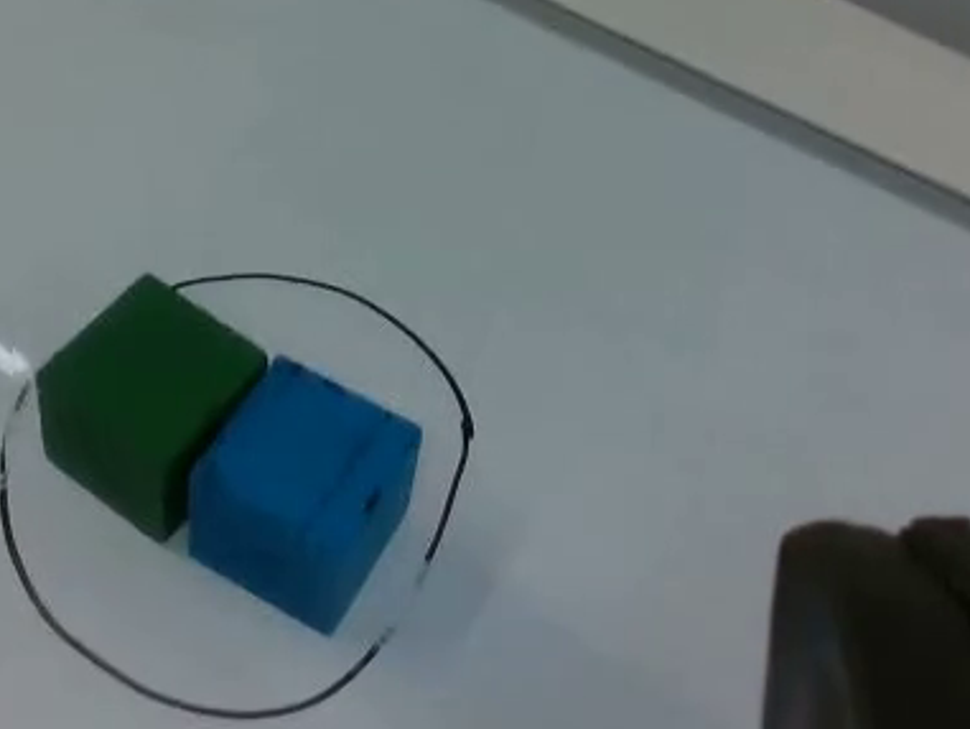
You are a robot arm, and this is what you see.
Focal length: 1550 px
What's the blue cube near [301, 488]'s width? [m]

Around 0.058 m.

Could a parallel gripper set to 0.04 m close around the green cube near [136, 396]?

No.

